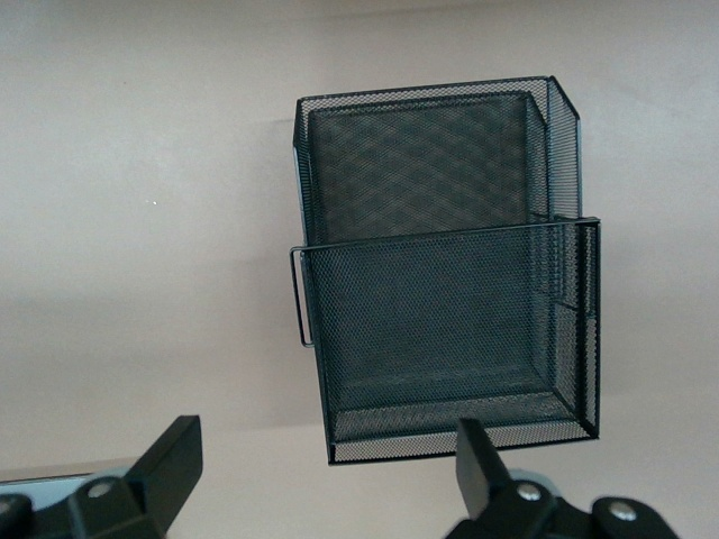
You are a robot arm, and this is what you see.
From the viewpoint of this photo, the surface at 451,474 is 551 mm away.
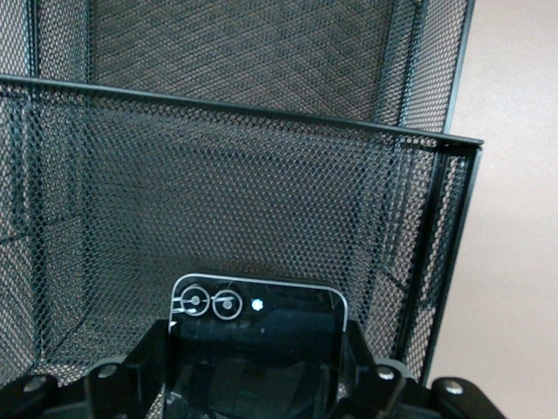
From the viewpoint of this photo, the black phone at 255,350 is 140 mm away.
